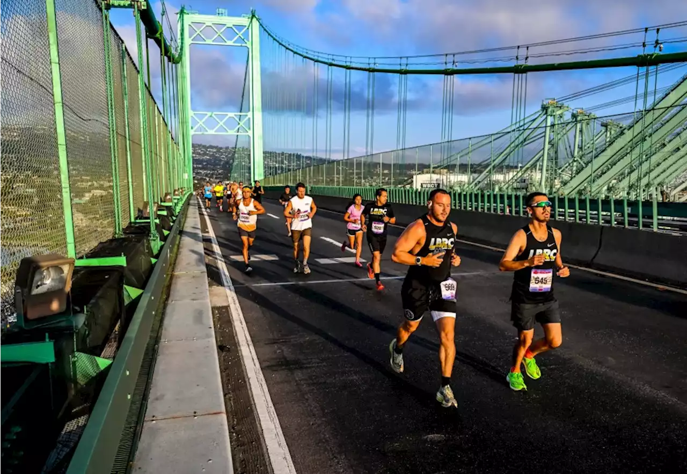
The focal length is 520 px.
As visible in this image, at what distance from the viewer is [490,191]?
1605 centimetres

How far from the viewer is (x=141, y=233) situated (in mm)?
7812

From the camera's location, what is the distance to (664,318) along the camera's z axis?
20.9 feet

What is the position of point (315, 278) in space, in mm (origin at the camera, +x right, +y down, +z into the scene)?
(-499, 742, 9141)

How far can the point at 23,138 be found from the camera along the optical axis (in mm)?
3545

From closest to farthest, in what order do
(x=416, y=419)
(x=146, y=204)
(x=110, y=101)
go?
1. (x=416, y=419)
2. (x=110, y=101)
3. (x=146, y=204)

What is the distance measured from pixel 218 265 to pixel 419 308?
6965 mm

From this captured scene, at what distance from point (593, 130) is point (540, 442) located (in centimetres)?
1303

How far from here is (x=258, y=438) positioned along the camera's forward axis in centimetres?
339

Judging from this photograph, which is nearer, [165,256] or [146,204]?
[165,256]

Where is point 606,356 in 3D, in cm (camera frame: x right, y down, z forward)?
(256, 116, 502)

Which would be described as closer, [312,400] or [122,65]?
[312,400]

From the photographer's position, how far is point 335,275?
9.45m

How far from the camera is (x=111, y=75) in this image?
6895 millimetres

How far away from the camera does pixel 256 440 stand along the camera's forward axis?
337 cm

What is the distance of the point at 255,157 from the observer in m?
55.3

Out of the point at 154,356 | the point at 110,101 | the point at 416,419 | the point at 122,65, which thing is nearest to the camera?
the point at 416,419

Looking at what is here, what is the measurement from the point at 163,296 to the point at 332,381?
3533 mm

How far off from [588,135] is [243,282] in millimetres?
10789

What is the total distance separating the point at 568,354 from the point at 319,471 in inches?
125

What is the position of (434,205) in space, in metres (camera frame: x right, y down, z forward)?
(0.74, -0.25, 4.22)

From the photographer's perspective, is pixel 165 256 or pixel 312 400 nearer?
pixel 312 400

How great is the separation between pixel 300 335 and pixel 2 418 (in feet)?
11.5
